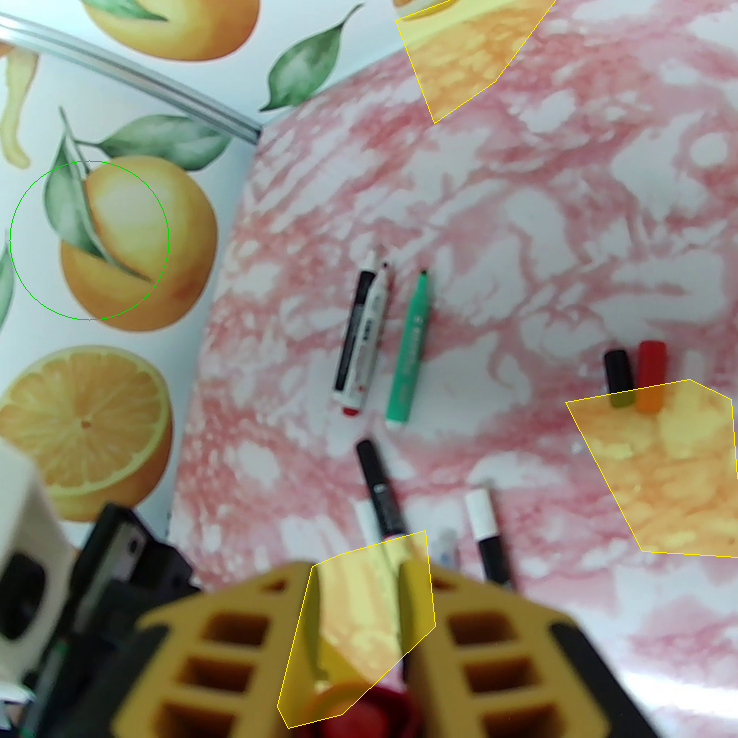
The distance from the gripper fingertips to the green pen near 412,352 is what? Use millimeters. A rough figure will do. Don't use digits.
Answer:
two hundred sixty-eight millimetres
